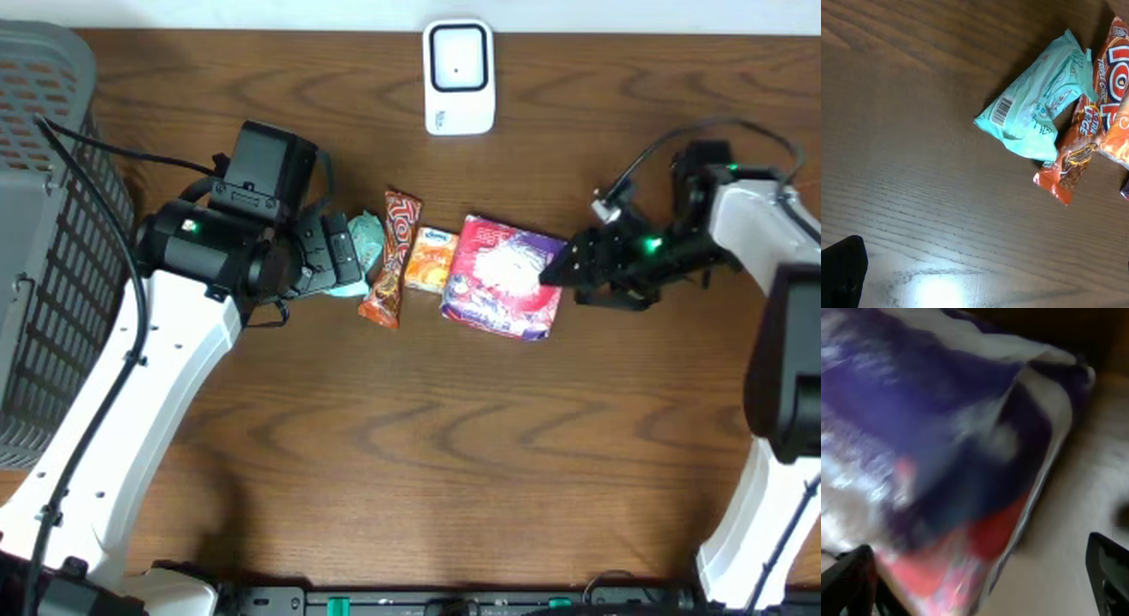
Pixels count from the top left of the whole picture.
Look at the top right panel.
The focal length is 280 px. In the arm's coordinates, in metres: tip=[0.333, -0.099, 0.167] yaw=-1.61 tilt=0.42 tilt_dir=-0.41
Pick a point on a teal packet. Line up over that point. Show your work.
Teal packet: pixel (1038, 108)
Going straight down, the gripper lands at: (967, 177)
Offset right in the picture ~ 0.056 m
Offset up in the picture ~ 0.063 m
Picture right, in the arm's axes = (cos(yaw), sin(yaw)) = (cos(-1.61), sin(-1.61)) = (-0.039, -0.999)
Picture up, in the arm's axes = (-sin(yaw), cos(yaw)) = (0.999, -0.039)
Move = offset right * picture right + offset up * picture up = 0.056 * (-0.039, -0.999) + 0.063 * (0.999, -0.039) = (0.061, -0.058) m
New position = tip + move = (0.333, -0.099) + (0.061, -0.058) = (0.394, -0.157) m
Length of the move = sqrt(0.061**2 + (-0.058)**2) = 0.084 m
Lined up before moving (within 0.02 m)? 0.084 >= 0.02, so no
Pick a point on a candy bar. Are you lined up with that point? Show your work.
Candy bar: pixel (1096, 111)
Going straight down, the gripper lands at: (967, 177)
Offset right in the picture ~ 0.113 m
Offset up in the picture ~ 0.062 m
Picture right, in the arm's axes = (cos(yaw), sin(yaw)) = (cos(-1.61), sin(-1.61)) = (-0.039, -0.999)
Picture up, in the arm's axes = (-sin(yaw), cos(yaw)) = (0.999, -0.039)
Move = offset right * picture right + offset up * picture up = 0.113 * (-0.039, -0.999) + 0.062 * (0.999, -0.039) = (0.058, -0.115) m
New position = tip + move = (0.333, -0.099) + (0.058, -0.115) = (0.391, -0.214) m
Length of the move = sqrt(0.058**2 + (-0.115)**2) = 0.129 m
Lined up (within 0.02 m)? 0.129 >= 0.02, so no
